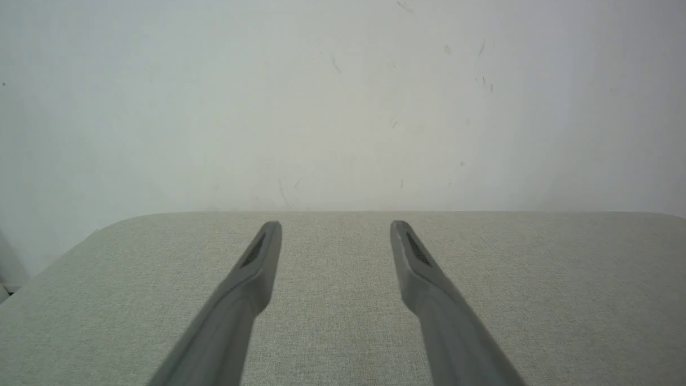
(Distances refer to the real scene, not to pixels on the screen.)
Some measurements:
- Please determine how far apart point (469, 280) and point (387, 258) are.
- ~95 millimetres
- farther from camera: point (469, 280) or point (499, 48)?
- point (499, 48)
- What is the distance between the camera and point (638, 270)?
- ~315 millimetres
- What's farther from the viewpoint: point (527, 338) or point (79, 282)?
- point (79, 282)
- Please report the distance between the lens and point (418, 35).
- ~484 millimetres
